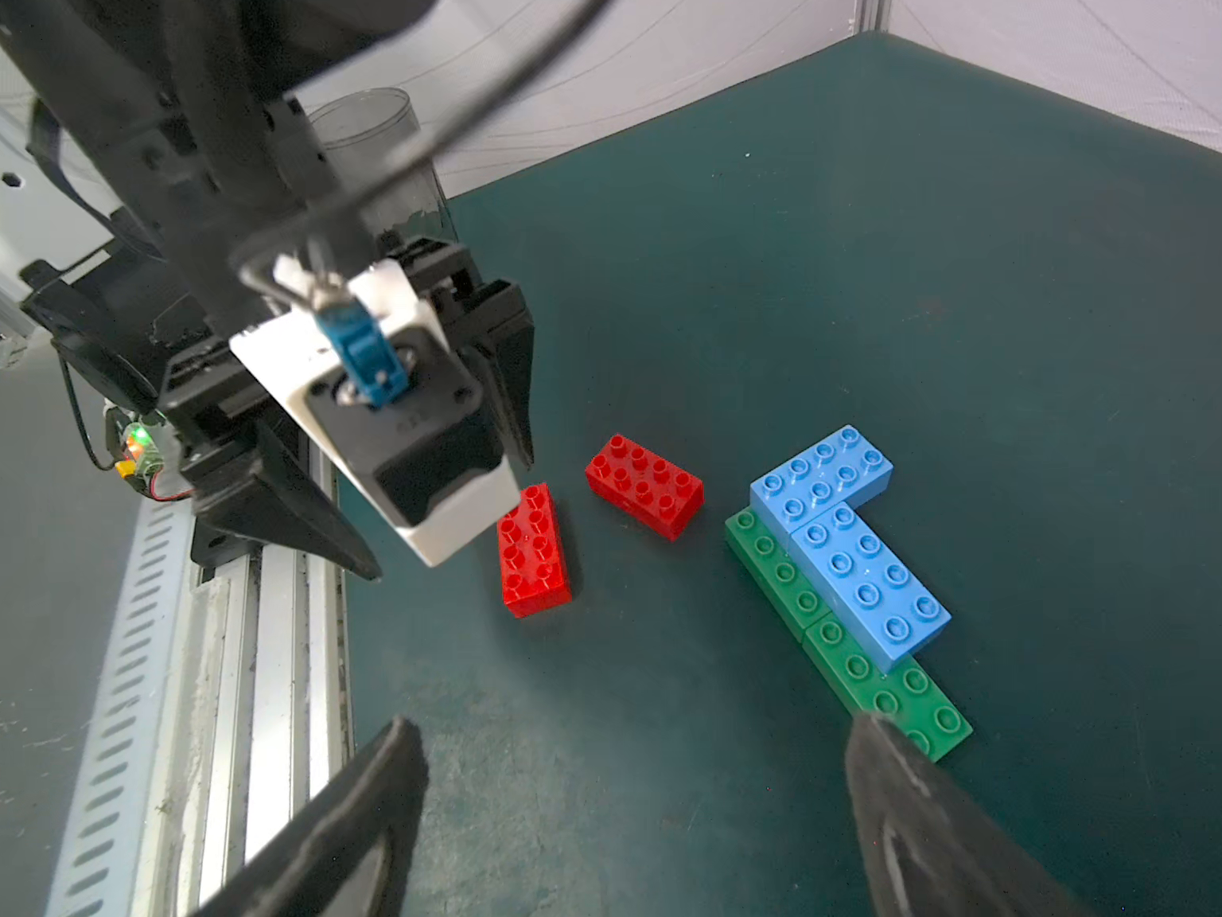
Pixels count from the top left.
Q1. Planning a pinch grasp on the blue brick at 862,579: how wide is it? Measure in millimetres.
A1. 35 millimetres

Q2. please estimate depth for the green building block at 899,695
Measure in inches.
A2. 9.2 inches

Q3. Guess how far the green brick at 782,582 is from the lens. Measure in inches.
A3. 10.4 inches

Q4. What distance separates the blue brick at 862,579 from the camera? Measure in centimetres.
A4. 24.2 centimetres

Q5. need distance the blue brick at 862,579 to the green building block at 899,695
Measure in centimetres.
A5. 4.7 centimetres

